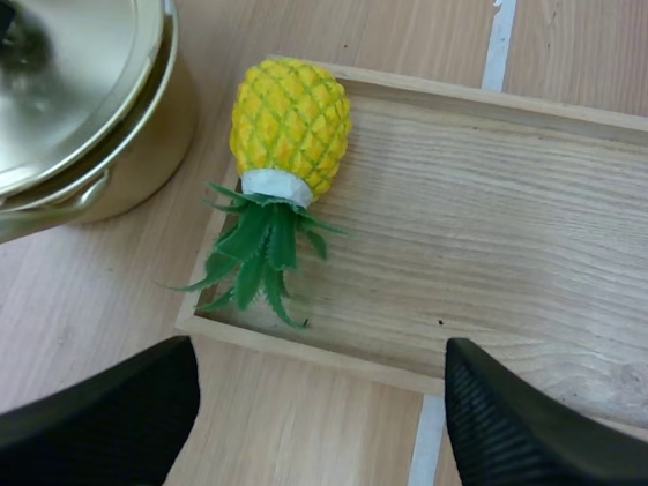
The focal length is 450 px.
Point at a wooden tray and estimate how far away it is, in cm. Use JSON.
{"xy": [557, 234], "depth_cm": 23.2}
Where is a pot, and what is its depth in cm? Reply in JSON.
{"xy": [87, 179], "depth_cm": 19.3}
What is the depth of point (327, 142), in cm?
20.6
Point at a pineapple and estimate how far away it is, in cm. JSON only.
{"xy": [292, 110], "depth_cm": 19.8}
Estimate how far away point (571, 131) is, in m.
0.242
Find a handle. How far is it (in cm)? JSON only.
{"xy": [20, 223], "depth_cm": 18.2}
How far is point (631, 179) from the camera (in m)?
0.236
